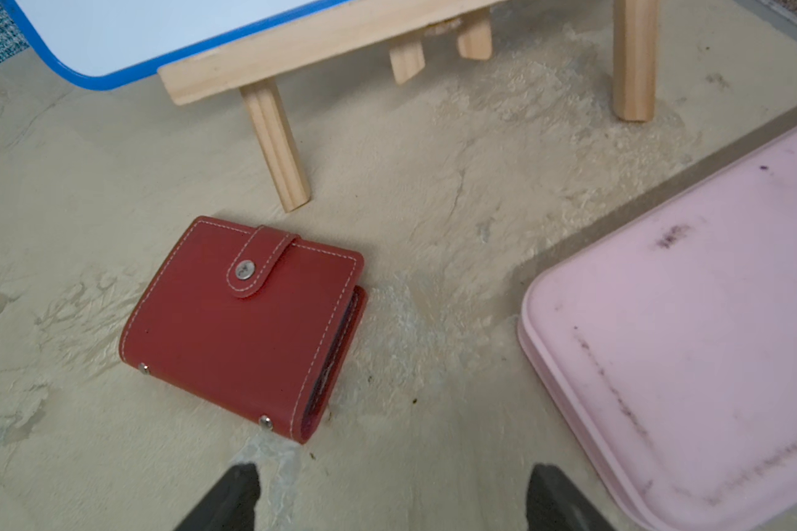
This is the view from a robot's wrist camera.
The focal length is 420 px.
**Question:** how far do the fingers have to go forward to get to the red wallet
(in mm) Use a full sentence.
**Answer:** Counting only the direction the gripper points, the red wallet is ahead of the jaw tips by 95 mm.

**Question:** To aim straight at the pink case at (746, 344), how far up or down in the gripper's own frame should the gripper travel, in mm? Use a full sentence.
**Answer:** In the gripper's frame, the pink case sits relative to its pointing line, up or down, at 5 mm up.

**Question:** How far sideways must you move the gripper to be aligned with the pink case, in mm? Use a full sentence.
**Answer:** The lateral shift required before the jaws line up with the pink case is 112 mm right.

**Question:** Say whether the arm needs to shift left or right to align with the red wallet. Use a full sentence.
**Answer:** To line up with the red wallet, the gripper must shift left.

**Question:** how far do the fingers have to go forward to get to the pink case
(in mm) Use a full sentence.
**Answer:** The approach depth from the fingertips to the pink case is about 45 mm.

